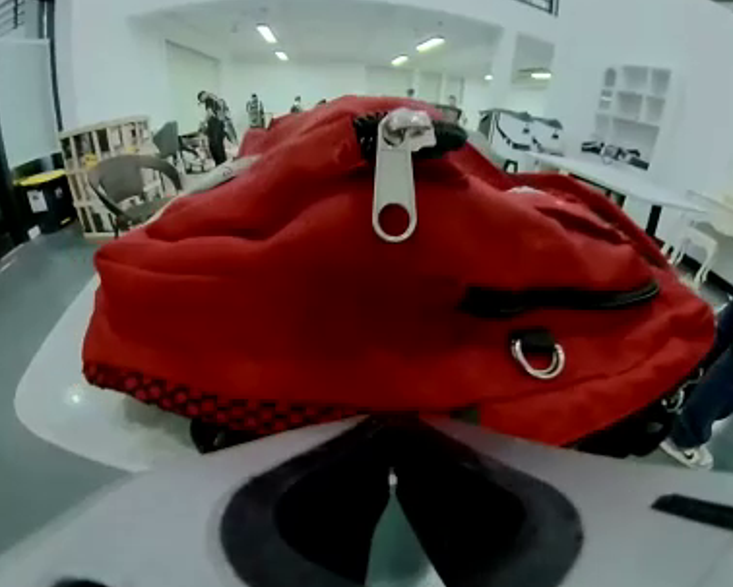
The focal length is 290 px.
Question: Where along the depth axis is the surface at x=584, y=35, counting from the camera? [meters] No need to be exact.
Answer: approx. 2.4 meters

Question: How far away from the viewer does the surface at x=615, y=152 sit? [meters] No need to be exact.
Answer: approx. 2.3 meters

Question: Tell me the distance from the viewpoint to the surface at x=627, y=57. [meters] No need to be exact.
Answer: approx. 2.0 meters

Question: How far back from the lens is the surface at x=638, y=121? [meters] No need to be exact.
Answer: approx. 2.1 meters

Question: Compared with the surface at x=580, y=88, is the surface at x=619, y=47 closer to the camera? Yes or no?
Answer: yes

